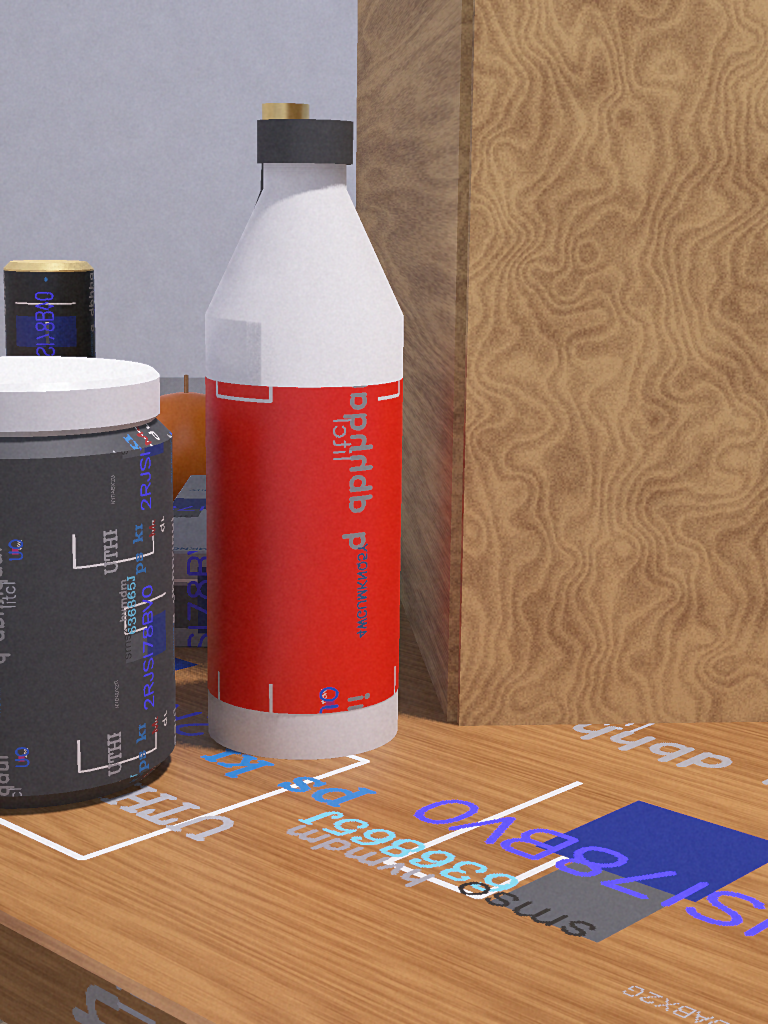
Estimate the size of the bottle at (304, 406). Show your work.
Actual size ≈ 19.8 cm
Edges: (304, 119), (304, 759)
Apparent size = 759 − 119 = 640 px
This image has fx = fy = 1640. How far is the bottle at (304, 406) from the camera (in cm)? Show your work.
Distance = focal length × actual size / apparent size = 1640 × 19.8 / 640 = 50.7 cm
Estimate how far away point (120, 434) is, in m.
0.469
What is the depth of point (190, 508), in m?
0.723
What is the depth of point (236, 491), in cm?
50.9
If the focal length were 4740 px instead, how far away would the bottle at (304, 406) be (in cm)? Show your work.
Distance = focal length × actual size / apparent size = 4740 × 19.8 / 640 = 146.6 cm
